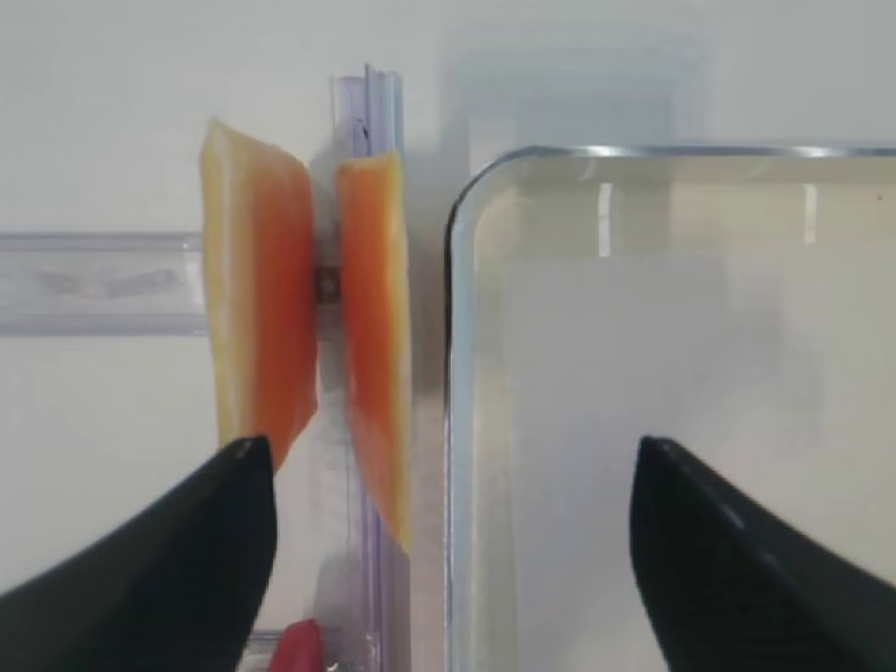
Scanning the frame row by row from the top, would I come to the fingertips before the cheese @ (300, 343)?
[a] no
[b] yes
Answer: a
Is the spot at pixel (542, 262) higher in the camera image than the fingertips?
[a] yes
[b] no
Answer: a
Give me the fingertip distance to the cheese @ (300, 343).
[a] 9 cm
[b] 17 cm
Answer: a
